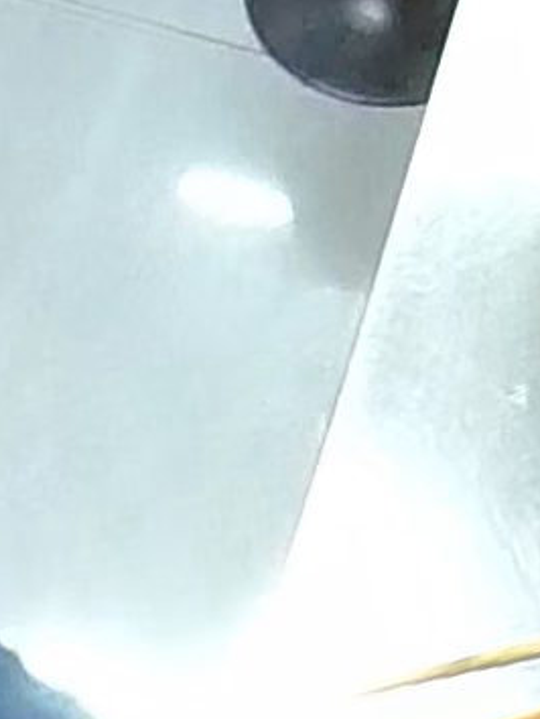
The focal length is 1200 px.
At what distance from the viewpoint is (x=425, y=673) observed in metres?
0.467

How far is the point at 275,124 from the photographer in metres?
1.478

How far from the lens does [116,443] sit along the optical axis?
1.357m

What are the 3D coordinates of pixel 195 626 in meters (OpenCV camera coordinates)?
(-0.072, 0.268, 1.265)

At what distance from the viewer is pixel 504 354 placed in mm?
512

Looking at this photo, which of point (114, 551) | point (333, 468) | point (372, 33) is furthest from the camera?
point (372, 33)

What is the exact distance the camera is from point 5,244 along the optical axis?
57.35 inches

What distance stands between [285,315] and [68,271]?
26.1 cm

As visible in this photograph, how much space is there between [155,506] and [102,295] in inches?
10.63

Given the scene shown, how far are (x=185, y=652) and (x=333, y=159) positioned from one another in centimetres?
59.3

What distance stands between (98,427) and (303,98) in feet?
1.533

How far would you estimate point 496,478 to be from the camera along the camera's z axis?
49.3 cm

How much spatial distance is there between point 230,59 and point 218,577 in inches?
25.06

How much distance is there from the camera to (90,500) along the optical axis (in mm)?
1326

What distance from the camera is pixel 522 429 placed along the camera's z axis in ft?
1.639

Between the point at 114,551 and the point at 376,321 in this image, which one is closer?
the point at 376,321

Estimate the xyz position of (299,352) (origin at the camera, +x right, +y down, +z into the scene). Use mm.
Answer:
(34, -9, 1386)

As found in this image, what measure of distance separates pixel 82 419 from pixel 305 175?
1.293ft

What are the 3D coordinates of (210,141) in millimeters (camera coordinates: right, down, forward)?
(-76, -274, 1509)

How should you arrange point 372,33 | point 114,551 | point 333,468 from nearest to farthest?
point 333,468 < point 114,551 < point 372,33

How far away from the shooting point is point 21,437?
1.362 metres

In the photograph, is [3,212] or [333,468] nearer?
[333,468]

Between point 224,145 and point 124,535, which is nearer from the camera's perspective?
point 124,535
